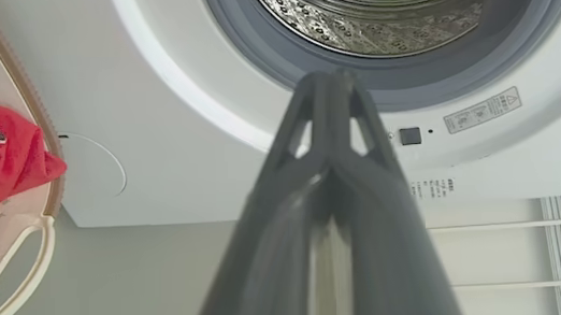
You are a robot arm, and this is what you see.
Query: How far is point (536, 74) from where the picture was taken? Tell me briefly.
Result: About 49.0 centimetres from the camera.
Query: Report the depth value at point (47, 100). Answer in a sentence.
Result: I'd estimate 61.1 centimetres.
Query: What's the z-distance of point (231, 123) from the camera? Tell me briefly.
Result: Around 59.3 centimetres.
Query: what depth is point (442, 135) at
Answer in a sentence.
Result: Its depth is about 56.6 centimetres.
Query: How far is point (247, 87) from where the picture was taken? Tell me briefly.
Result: 56.7 centimetres.
